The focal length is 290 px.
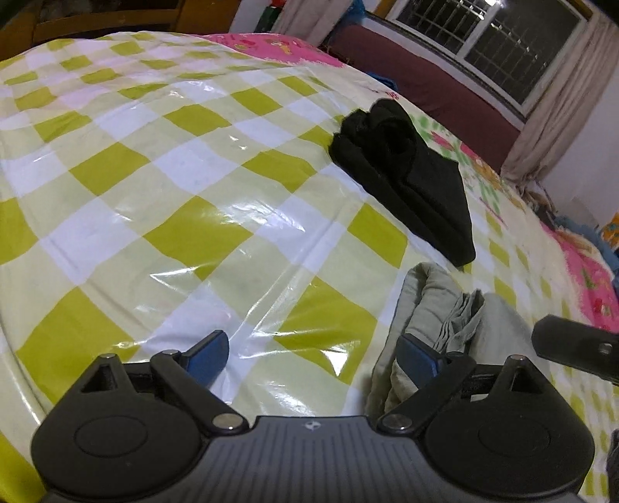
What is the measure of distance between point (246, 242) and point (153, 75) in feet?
1.089

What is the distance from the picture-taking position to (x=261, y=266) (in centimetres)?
17.9

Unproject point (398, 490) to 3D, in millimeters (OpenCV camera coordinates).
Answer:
(15, 38, 38)

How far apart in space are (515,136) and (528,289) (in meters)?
1.783

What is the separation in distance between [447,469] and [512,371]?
1.90 inches

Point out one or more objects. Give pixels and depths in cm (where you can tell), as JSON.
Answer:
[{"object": "bed", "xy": [154, 163], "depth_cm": 19.6}, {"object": "folded black garment", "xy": [409, 182], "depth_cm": 29.5}, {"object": "barred window", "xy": [487, 39]}, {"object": "pink flowered blanket", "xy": [267, 46], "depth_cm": 69.1}]

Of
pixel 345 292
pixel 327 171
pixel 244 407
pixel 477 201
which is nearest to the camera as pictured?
pixel 244 407

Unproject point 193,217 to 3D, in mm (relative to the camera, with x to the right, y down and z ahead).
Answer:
(-80, -34, 181)

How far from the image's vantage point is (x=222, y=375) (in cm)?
13.0

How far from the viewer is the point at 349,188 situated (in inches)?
10.81

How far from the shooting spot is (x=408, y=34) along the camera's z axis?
61.12 inches

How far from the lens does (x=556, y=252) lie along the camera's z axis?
0.706 metres

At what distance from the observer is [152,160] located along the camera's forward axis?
196 millimetres

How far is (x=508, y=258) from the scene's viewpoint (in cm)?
43.2

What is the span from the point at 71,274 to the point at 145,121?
0.589ft

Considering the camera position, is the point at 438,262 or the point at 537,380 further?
the point at 438,262

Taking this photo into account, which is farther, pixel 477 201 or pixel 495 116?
pixel 495 116

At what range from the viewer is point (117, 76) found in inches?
10.35
